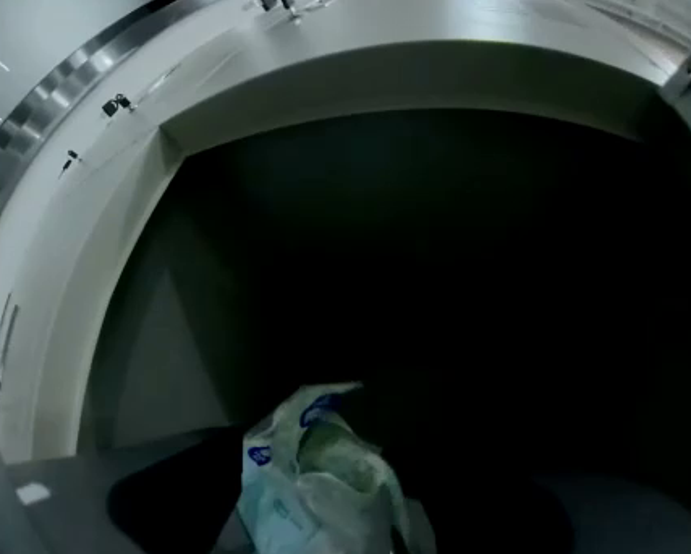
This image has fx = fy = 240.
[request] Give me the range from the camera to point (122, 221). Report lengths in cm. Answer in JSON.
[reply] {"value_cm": 9.7}
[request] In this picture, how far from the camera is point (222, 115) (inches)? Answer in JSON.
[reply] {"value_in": 4.0}
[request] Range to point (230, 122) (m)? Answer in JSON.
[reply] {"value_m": 0.107}
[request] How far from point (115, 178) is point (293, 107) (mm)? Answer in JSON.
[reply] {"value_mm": 96}
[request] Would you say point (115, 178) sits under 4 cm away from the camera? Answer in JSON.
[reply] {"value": false}
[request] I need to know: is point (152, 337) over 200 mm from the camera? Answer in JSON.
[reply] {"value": false}
